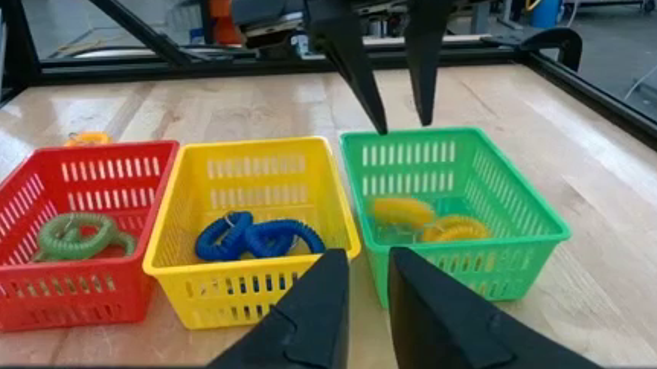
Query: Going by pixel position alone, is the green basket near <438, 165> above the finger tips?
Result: yes
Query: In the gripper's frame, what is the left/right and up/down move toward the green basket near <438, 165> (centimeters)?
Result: right: 8.3 cm / down: 6.7 cm
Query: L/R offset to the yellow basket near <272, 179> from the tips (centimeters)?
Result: left: 4.7 cm
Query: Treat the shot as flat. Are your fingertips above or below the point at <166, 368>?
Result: above
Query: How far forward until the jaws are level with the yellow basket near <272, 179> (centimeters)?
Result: approximately 26.2 cm
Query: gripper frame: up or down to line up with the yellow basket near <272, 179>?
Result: down
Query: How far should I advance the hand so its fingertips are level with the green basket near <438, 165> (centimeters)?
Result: approximately 27.4 cm
